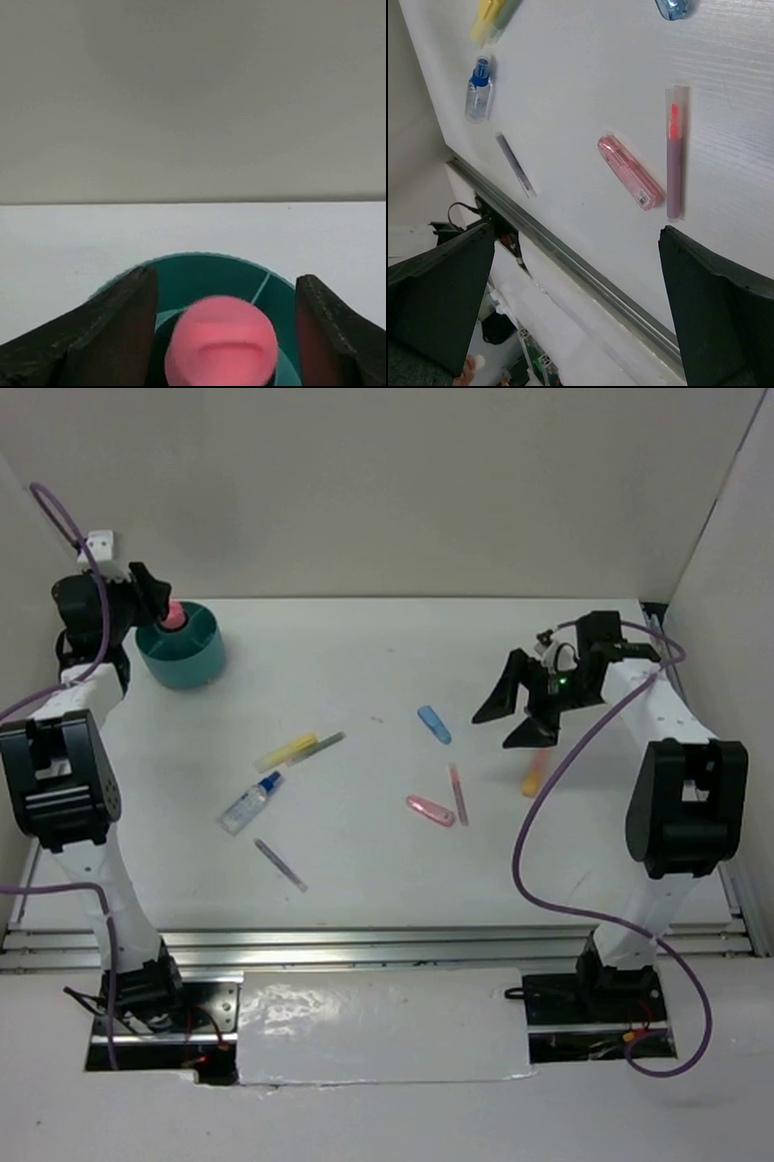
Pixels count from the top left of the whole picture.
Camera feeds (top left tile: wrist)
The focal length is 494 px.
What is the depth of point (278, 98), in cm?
32.8
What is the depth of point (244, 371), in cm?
18.8
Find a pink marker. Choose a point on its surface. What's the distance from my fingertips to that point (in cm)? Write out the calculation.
Where the fingertips would meet: at (223, 284), depth: about 14.9 cm
Pink marker: at (222, 352), depth: about 18.6 cm
Forward = object depth - fingertip depth = 18.6 - 14.9 = 3.7 cm
Right of the fingertips: about -0.2 cm
Down from the fingertips: about 3.0 cm
Distance = sqrt(forward^2 + right^2 + down^2) = sqrt(3.7^2 + (-0.2)^2 + 3.0^2) = 4.8 cm
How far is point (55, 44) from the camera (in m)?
0.273
